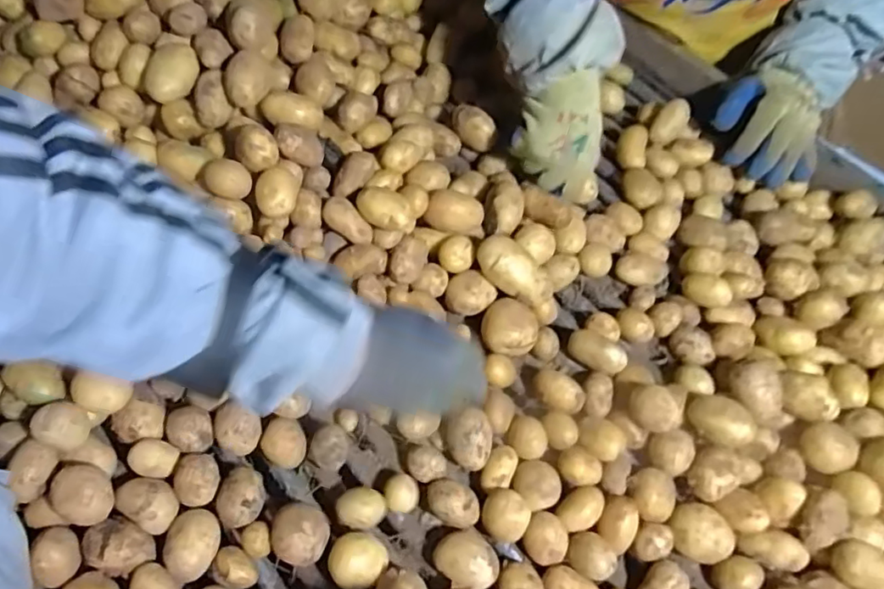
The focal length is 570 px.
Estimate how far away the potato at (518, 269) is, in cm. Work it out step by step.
Edges: (483, 240), (541, 301)
Real span ≈ 8.9 cm
Span in the image = √((541 − 483)² + (301 − 240)²) = 84 px
Depth = focal length × real span ÷ span in the image = 570 × 8.9 ÷ 84 = 60.4 cm
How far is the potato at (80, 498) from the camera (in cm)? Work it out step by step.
Edges: (47, 495), (114, 495)
Real span ≈ 5.6 cm
Span in the image = 114 − 47 = 67 px
Depth = focal length × real span ÷ span in the image = 570 × 5.6 ÷ 67 = 47.6 cm
